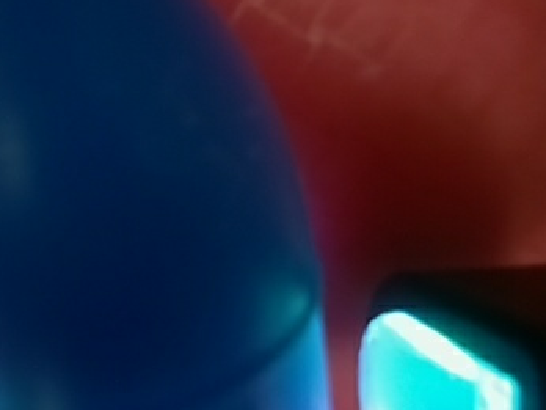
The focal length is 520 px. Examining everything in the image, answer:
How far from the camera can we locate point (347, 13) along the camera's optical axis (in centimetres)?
7.7

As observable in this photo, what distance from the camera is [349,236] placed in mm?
90

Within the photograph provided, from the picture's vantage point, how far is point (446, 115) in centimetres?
8.7

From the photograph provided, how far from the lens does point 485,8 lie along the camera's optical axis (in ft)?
0.269

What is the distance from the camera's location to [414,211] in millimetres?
93

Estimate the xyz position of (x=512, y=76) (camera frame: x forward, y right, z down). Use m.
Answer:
(0.087, 0.038, -0.020)

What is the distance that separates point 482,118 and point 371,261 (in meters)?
0.029

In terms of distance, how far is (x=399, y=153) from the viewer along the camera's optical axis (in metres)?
0.088

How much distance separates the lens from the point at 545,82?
89mm

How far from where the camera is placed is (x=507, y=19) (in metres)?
0.083

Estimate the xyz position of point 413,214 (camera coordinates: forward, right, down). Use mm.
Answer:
(93, 23, 2)

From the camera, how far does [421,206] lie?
9.3 cm

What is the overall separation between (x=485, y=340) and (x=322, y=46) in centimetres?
4.5

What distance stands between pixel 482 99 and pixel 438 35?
13 millimetres

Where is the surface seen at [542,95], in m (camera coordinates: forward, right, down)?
(0.090, 0.044, -0.018)
